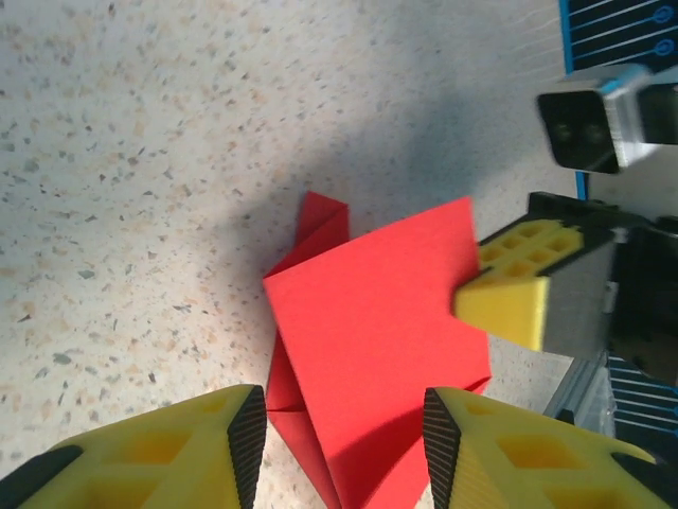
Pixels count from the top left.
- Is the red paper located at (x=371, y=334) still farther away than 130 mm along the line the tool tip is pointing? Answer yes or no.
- No.
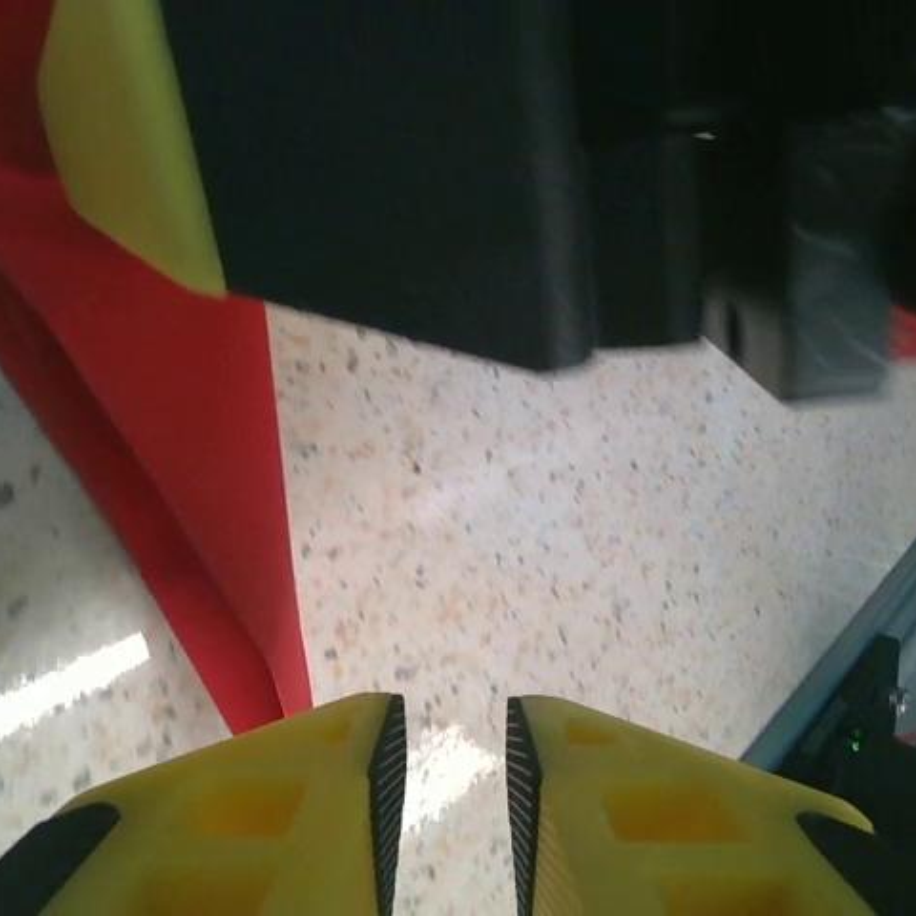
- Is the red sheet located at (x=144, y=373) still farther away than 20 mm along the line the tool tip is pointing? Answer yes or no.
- Yes.
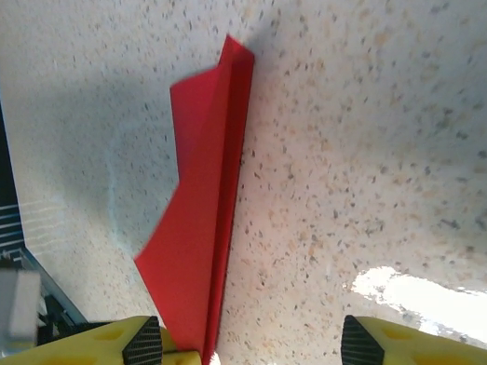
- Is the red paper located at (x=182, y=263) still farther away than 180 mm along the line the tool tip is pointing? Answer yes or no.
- No.
